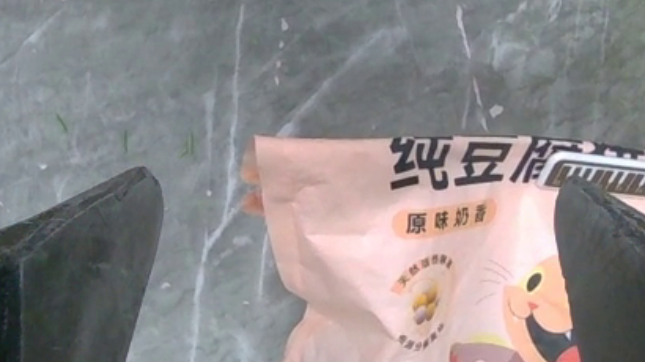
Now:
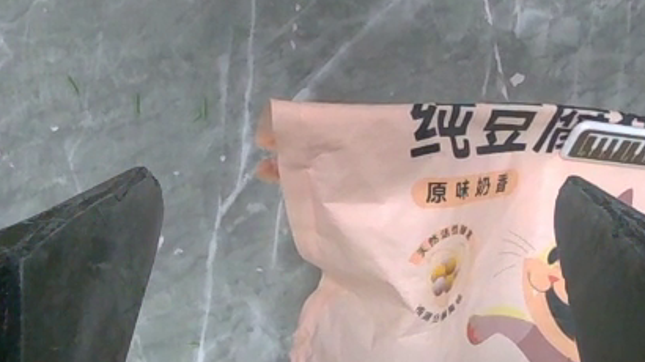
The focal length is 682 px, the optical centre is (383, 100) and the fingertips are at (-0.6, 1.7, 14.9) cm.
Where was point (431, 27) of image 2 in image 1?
[411, 61]
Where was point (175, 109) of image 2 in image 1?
[162, 145]
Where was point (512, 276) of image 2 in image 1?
[492, 303]
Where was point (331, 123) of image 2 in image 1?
[313, 157]
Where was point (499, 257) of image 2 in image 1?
[479, 285]
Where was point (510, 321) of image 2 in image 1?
[492, 349]
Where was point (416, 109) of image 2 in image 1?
[395, 143]
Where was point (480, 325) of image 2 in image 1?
[462, 352]
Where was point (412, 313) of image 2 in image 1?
[394, 342]
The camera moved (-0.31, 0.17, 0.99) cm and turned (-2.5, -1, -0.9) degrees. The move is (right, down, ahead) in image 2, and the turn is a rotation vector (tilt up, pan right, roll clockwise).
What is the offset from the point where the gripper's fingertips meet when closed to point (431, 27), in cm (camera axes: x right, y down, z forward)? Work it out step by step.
Same point in image 1: (411, 61)
Lens distortion: small
Without the rotation = (411, 61) rotated by (2.5, 1, 0.9) degrees = (424, 32)
Shift in x = 424 - 431 = -7 px, too small to triangulate
Depth ≈ 37.0 cm
Right of the camera = (x - centre x) · depth / focal length = (431 - 383) · 37.0 / 682 = 2.6 cm
Down from the camera = (y - centre y) · depth / focal length = (27 - 100) · 37.0 / 682 = -4.0 cm
From the fingertips = (right, down, depth) - fingertips = (2.6, -4.0, 37.0) - (-0.6, 1.7, 14.9) = (3.2, -5.7, 22.1) cm
Would closing now pinch that exact spot? no
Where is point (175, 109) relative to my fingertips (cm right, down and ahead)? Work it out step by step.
Same point in image 1: (162, 145)
Lens distortion: small
Without the rotation = (162, 145) rotated by (2.5, 1, 0.9) degrees = (175, 112)
Shift in y = 112 - 109 = 3 px, too small to triangulate
Depth ≈ 33.2 cm
Right of the camera = (x - centre x) · depth / focal length = (175 - 383) · 33.2 / 682 = -10.1 cm
Down from the camera = (y - centre y) · depth / focal length = (109 - 100) · 33.2 / 682 = 0.4 cm
From the fingertips = (right, down, depth) - fingertips = (-10.1, 0.4, 33.2) - (-0.6, 1.7, 14.9) = (-9.5, -1.3, 18.3) cm
Would closing now pinch that exact spot? no
